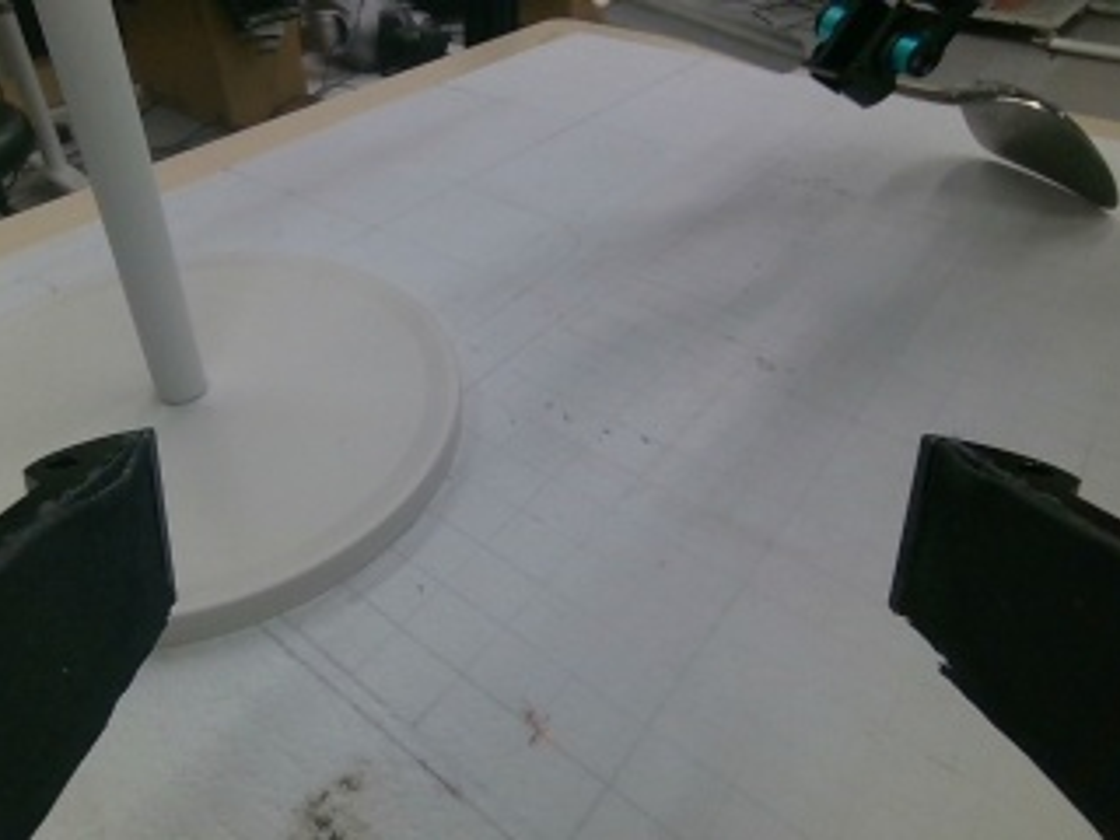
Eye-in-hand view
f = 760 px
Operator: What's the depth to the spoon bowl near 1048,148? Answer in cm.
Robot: Roughly 42 cm.
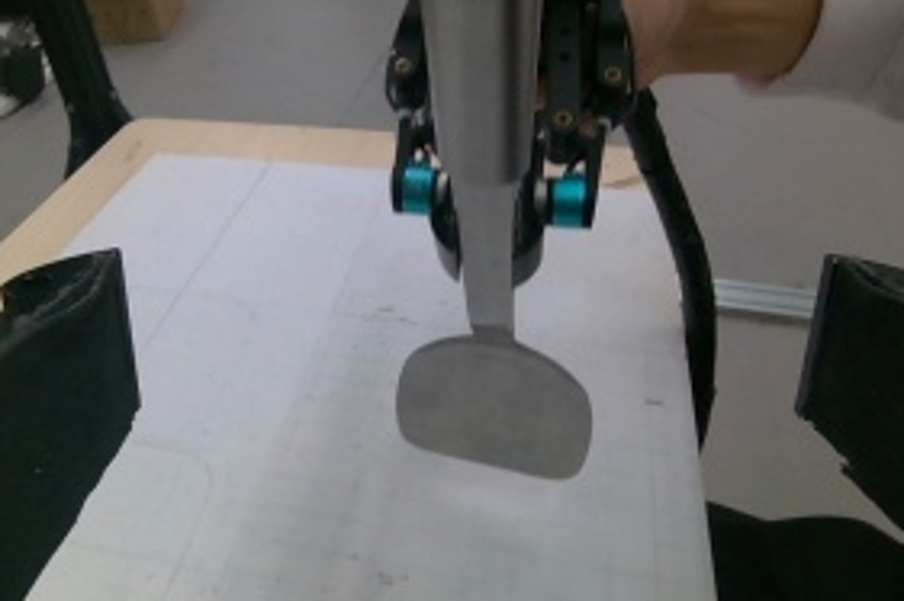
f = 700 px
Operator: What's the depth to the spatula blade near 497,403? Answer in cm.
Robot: Roughly 31 cm.
